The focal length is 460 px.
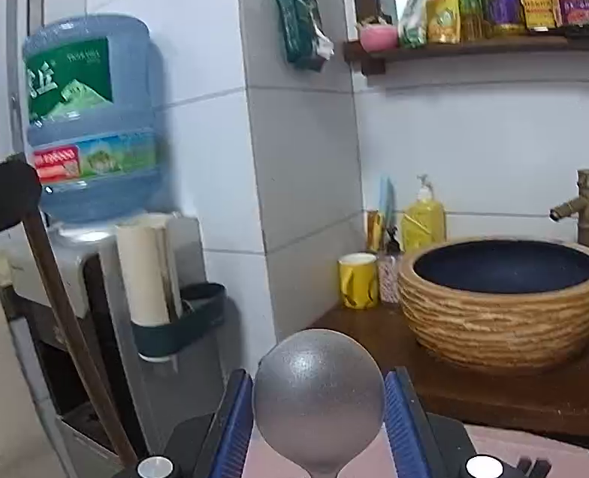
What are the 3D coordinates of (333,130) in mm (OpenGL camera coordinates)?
(84, 241, -1009)

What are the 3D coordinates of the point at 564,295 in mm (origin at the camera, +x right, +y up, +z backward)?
(375, -75, -562)

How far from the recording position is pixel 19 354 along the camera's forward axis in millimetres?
881

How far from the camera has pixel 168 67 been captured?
0.85m

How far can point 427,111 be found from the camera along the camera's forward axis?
994 mm

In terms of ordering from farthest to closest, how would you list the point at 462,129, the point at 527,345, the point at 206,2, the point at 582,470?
1. the point at 462,129
2. the point at 206,2
3. the point at 527,345
4. the point at 582,470

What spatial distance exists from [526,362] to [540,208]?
0.44 meters

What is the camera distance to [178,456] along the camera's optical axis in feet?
0.28

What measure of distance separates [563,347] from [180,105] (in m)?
0.79

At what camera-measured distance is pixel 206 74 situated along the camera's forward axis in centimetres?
80.8

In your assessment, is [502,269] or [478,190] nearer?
[502,269]

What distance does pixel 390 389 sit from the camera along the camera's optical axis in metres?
0.12

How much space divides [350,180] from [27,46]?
76.7 cm

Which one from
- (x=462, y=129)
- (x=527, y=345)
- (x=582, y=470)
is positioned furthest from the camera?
(x=462, y=129)

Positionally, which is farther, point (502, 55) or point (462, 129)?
point (462, 129)

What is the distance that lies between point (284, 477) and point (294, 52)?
712mm

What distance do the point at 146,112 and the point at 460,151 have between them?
66.7cm

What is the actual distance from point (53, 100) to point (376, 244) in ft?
2.46

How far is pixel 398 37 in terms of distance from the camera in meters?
0.91

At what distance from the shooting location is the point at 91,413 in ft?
3.05

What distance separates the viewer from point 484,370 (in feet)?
2.09

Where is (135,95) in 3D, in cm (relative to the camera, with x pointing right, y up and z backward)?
(-29.1, 26.3, -78.2)

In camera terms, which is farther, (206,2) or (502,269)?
(502,269)
